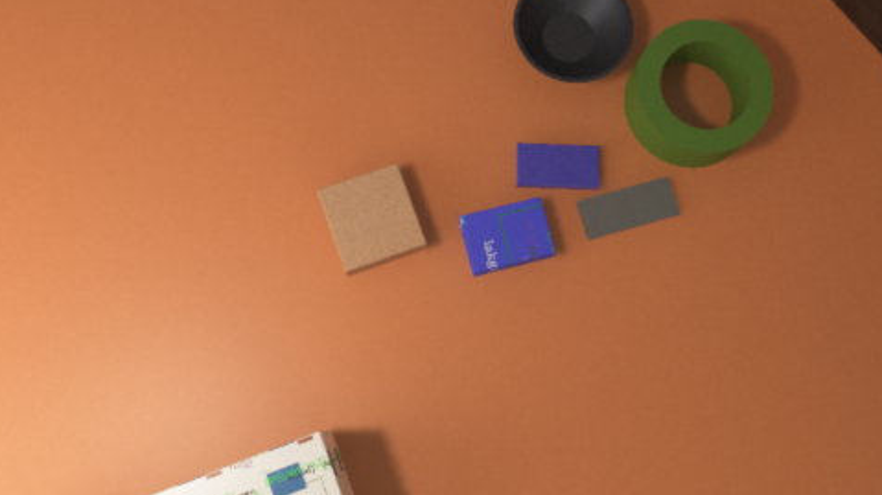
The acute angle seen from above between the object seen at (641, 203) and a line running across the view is 16°.
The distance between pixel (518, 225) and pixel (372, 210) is 11.8 cm.
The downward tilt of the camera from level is 80°.
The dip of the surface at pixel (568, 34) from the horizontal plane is 0°.
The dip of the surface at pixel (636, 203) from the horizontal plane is 0°.
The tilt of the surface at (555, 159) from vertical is 90°.
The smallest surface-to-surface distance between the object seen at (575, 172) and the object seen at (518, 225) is 1.2 cm.
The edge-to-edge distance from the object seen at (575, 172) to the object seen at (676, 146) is 3.5 cm.
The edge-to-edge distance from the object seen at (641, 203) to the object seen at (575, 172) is 0.5 cm.
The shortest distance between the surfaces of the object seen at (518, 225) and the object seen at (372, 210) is 3.2 cm.
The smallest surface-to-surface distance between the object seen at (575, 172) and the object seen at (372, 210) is 8.9 cm.
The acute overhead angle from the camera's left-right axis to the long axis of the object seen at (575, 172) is 1°.
